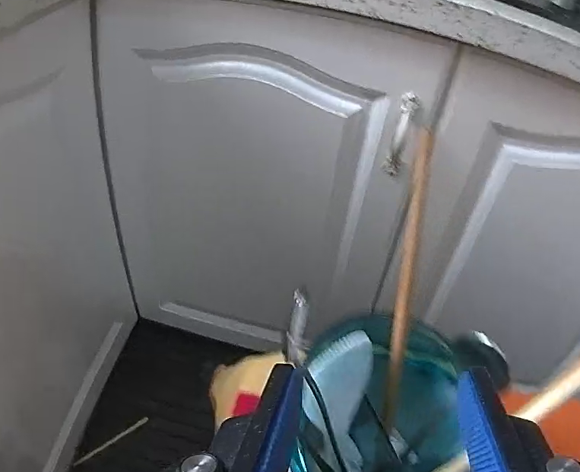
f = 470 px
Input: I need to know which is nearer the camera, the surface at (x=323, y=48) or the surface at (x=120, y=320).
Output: The surface at (x=323, y=48).
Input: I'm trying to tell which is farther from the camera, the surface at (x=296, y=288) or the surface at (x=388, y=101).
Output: The surface at (x=296, y=288).
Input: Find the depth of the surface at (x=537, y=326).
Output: 26.6 inches.
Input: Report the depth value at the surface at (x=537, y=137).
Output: 19.0 inches.
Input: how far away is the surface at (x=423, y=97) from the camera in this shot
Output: 19.4 inches.
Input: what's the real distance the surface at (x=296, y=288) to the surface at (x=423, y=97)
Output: 14.9 inches.
